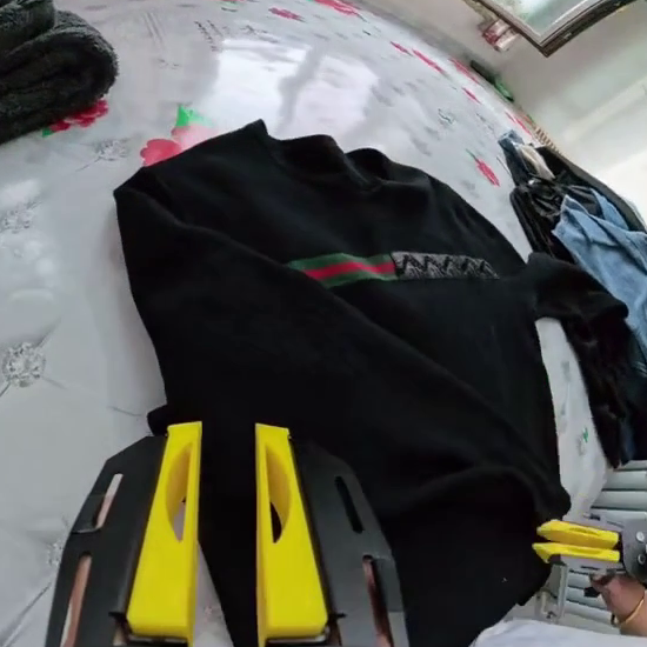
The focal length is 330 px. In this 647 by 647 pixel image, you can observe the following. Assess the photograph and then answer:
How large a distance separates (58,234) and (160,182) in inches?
5.85

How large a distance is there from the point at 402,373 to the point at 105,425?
383mm

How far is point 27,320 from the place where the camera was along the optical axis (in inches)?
10.84

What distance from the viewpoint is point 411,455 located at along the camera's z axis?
16.51 inches

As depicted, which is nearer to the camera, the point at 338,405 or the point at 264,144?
the point at 338,405

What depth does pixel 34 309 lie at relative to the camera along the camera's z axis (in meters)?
0.284

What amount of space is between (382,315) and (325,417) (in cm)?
19.5

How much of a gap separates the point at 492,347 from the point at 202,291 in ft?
1.744

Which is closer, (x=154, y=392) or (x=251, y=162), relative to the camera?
(x=154, y=392)

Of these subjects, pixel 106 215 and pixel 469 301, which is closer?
pixel 106 215

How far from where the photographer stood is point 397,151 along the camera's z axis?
78.3 cm

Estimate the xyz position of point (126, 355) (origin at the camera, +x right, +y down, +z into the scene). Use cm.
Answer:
(-21.2, 2.6, 31.7)

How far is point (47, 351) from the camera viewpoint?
10.81 inches

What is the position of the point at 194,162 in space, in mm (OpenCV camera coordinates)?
(-168, -245, 446)

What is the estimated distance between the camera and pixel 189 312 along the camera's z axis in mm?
327

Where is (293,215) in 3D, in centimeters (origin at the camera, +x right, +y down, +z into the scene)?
(-3.8, -15.8, 48.5)

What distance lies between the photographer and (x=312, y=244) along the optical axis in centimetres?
47.5

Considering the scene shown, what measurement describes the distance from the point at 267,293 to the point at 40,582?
0.410 m

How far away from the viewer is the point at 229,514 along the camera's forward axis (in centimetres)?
28.4

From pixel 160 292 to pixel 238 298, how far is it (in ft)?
0.276

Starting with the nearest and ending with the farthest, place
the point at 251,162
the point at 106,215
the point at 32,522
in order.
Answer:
the point at 32,522, the point at 106,215, the point at 251,162

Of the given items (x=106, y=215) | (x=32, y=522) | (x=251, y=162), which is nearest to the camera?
(x=32, y=522)

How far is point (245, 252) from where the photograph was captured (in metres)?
0.389
